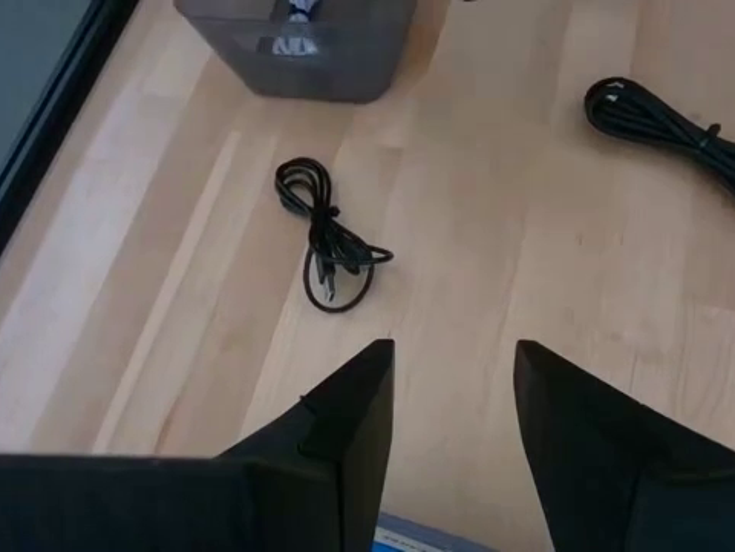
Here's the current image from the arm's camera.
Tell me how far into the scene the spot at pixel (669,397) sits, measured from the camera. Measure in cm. 25.8
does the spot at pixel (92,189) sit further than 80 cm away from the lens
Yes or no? no
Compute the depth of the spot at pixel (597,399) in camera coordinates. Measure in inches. 2.9
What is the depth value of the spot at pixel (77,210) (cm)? 40.9
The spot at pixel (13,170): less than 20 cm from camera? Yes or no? no
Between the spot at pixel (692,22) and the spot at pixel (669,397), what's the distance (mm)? 275
